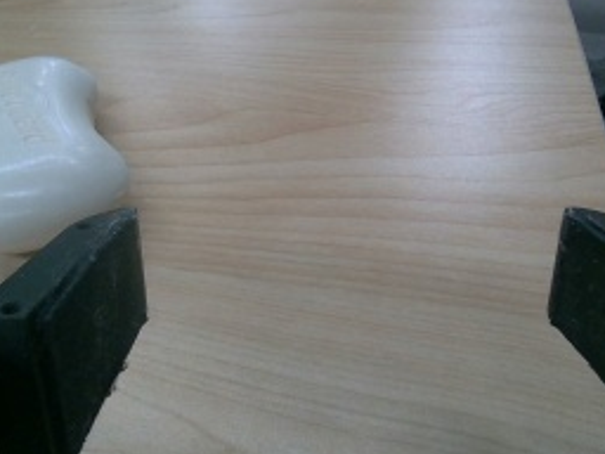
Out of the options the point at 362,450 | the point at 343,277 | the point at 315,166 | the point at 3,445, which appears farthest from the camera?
the point at 315,166

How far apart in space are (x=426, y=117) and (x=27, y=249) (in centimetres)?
14.9

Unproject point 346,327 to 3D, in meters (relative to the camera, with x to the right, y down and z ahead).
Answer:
(0.012, 0.027, 0.141)

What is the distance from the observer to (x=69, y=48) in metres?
0.264

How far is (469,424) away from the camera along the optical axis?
0.121 meters

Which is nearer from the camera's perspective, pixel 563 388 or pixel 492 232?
pixel 563 388

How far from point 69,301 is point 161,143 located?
0.143 meters

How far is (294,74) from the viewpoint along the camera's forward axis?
0.757 feet

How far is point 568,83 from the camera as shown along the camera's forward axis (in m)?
0.212

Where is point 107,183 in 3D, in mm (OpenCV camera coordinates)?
(-60, -14, 158)

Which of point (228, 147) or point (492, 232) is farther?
point (228, 147)

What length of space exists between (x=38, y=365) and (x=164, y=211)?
0.379 ft

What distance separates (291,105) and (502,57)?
100 millimetres

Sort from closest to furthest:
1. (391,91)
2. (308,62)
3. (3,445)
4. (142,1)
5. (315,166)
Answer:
(3,445) < (315,166) < (391,91) < (308,62) < (142,1)

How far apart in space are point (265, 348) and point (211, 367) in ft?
0.049

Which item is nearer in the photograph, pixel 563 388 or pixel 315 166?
pixel 563 388

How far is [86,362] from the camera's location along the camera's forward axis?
0.073 m

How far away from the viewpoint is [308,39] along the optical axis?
253 mm

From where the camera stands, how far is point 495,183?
17.5 centimetres

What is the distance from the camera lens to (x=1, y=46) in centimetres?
27.2

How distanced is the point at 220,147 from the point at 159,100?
4.7 cm

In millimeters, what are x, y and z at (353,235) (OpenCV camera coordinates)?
(16, 3, 163)

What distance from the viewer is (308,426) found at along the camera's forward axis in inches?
4.85
